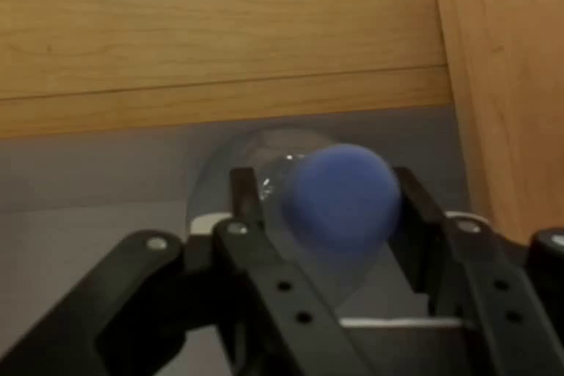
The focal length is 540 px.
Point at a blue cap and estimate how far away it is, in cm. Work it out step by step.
Location: (342, 198)
Edge pixels: (333, 251), (349, 144)
Span in pixels = sqrt((349 - 333)**2 + (251 - 144)**2) = 108 px
Physical span ~ 3.1 cm
Depth = focal length * physical span / span in pixels = 540 * 3.1 / 108 = 15.5 cm
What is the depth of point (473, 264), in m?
0.103
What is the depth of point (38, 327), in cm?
9.3
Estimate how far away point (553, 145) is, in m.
0.194
